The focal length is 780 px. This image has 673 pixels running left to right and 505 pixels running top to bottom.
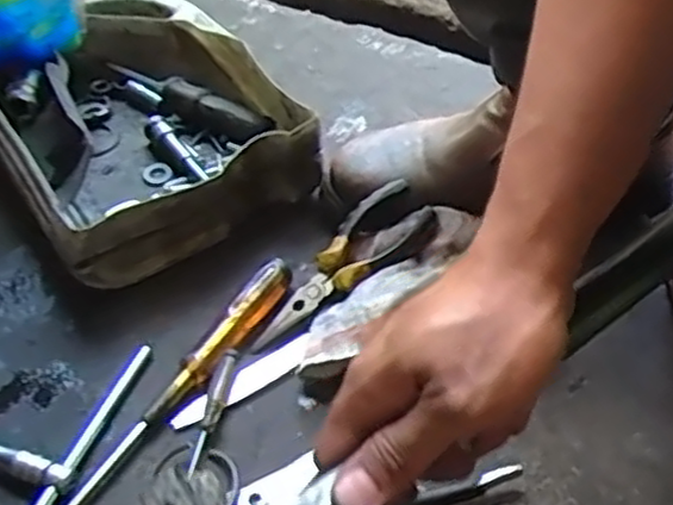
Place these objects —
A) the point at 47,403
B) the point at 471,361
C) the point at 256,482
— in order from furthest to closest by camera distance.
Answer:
the point at 47,403 → the point at 256,482 → the point at 471,361

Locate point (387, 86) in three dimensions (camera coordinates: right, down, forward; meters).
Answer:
(0.049, -0.160, 0.743)

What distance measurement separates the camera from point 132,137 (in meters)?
0.698

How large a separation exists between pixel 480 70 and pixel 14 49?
42.1 cm

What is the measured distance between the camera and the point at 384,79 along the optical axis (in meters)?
0.750

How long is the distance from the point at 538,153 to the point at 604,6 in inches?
2.39

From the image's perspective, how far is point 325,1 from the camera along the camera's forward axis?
0.910 metres

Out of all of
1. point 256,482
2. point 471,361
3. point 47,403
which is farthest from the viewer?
point 47,403

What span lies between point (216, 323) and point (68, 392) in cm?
10.6

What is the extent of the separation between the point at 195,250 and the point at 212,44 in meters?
0.210

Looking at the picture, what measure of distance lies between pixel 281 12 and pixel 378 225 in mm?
366

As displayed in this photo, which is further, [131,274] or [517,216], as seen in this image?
[131,274]

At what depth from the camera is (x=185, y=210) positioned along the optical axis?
56.1 cm

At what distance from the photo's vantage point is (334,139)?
696 mm

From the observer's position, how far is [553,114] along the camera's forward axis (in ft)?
1.001

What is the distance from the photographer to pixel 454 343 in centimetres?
30.0

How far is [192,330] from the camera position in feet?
1.835

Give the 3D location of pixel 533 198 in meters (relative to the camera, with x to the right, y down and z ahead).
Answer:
(0.078, -0.021, 0.305)

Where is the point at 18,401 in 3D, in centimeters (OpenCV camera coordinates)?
(-21.0, 9.9, 52.8)

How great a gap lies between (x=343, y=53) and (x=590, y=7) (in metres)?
0.510

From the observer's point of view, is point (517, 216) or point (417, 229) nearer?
point (517, 216)

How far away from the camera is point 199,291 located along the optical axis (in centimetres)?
59.7

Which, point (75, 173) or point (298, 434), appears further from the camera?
point (75, 173)
